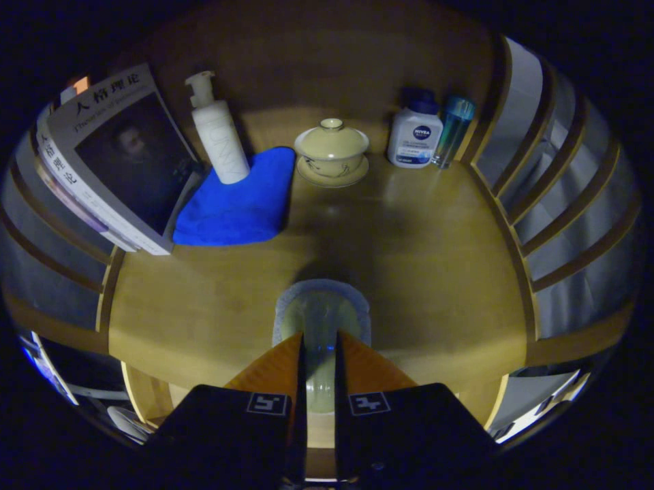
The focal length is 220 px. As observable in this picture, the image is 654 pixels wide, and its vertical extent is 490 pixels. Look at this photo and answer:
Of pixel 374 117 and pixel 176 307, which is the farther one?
pixel 374 117

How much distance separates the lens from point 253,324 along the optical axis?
179mm

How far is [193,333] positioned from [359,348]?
0.168 m

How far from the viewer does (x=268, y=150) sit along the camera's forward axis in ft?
0.916

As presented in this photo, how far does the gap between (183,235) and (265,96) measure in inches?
8.43

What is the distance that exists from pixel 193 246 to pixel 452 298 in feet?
0.942

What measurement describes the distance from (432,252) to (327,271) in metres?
0.110

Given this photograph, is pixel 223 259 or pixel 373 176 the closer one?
pixel 223 259

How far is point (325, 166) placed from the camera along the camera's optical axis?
0.730 ft

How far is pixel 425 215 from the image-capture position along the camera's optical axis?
0.233 meters

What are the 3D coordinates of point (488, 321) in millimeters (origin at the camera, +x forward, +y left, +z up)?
(162, -163, -87)

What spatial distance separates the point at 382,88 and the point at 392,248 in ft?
0.710

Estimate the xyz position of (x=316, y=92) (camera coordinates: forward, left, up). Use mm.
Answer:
(195, 11, 204)

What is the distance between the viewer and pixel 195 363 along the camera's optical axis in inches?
6.11

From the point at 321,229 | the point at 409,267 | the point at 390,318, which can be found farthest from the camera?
the point at 321,229

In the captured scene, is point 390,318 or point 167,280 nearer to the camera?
point 390,318

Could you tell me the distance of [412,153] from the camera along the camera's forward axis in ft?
0.807

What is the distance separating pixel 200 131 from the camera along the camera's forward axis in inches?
7.47

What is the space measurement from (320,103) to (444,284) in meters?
0.270

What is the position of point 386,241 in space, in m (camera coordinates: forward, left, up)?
(0.217, -0.060, 0.004)

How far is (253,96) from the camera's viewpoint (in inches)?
7.50

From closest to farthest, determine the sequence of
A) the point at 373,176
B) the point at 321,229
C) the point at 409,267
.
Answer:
the point at 409,267 < the point at 321,229 < the point at 373,176

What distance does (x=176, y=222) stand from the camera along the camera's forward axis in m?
0.215
